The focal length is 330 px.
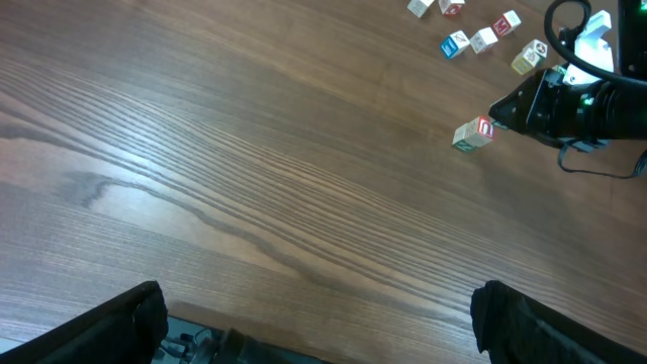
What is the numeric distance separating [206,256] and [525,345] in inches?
14.86

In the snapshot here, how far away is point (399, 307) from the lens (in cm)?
44.1

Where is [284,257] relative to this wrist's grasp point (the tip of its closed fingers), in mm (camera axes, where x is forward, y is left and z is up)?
(326, 51, -62)

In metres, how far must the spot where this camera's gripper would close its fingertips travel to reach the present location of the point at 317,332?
0.35

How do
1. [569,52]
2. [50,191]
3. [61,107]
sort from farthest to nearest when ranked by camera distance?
[61,107] → [50,191] → [569,52]

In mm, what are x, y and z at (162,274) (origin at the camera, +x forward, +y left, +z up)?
(381, 190, -107)

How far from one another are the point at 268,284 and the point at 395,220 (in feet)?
0.65

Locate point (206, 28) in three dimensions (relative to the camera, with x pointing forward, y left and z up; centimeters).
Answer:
(47.7, 17.3, 22.5)

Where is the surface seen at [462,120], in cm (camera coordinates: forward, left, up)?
(55.0, -23.1, 10.4)

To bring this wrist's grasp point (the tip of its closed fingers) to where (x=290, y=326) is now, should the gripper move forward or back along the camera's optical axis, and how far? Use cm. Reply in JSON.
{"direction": "forward", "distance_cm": 30.6}

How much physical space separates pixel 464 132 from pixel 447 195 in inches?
4.00

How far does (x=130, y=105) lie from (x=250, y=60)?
6.82 inches

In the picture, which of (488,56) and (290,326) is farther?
(488,56)

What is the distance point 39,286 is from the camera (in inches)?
13.75

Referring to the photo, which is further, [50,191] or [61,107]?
[61,107]

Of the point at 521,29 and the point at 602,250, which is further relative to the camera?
the point at 521,29

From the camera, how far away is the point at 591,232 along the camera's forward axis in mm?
560

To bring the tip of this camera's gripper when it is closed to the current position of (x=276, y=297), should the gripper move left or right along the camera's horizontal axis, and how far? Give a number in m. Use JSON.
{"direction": "left", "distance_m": 0.059}

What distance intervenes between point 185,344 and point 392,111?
1.376 ft

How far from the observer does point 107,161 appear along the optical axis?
15.65 inches

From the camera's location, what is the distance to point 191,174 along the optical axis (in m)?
0.42

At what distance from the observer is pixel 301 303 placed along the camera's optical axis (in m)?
0.41

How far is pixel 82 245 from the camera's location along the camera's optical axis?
36.8cm

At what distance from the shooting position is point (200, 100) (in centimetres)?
44.6

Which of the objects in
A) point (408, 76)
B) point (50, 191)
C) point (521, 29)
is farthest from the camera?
point (521, 29)

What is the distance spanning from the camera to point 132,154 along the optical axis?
40.7 cm

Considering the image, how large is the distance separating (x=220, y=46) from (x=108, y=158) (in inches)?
8.56
